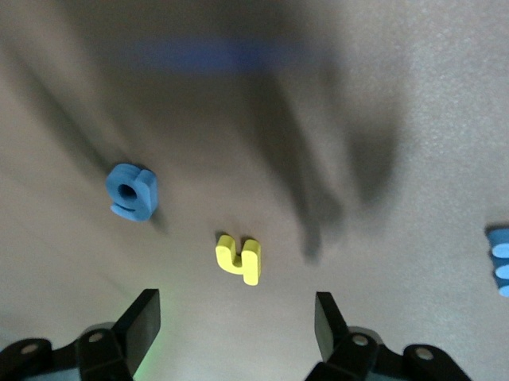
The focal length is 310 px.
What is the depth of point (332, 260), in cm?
16.0
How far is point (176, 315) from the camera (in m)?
0.253
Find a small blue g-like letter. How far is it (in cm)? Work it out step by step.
Position in the image: (131, 186)
Endpoints: (108, 192), (157, 192)
Apparent span = 157 − 108 = 49 px
Physical span ≈ 2.4 cm
Distance = focal length × physical span / apparent span = 310 × 2.4 / 49 = 15.2 cm
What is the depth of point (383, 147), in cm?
11.1
